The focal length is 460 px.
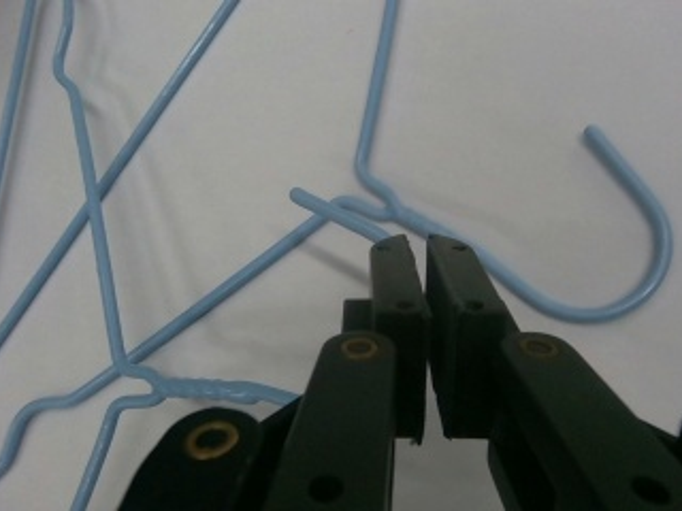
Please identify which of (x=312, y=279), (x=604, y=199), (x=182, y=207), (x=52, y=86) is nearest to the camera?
(x=604, y=199)

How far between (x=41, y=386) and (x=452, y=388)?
0.180 m

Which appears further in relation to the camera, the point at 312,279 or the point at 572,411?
the point at 312,279

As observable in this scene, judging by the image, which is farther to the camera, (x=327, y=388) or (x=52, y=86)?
(x=52, y=86)

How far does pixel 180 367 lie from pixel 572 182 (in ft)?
0.491

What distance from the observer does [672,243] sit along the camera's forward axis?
12.9 cm

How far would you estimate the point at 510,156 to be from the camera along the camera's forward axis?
0.496 feet

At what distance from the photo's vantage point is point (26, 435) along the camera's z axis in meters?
0.187

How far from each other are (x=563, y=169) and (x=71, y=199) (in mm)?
200

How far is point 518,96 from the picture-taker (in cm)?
15.5

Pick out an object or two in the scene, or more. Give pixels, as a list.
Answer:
- blue wire hanger [506,277]

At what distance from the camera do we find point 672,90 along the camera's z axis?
0.457ft

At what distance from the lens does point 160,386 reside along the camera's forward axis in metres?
0.173

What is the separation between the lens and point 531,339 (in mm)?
72

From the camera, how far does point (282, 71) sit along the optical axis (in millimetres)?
189

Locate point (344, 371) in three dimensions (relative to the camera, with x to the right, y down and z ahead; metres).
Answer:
(0.001, 0.017, 0.067)

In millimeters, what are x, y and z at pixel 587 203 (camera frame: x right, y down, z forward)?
(77, -16, 140)
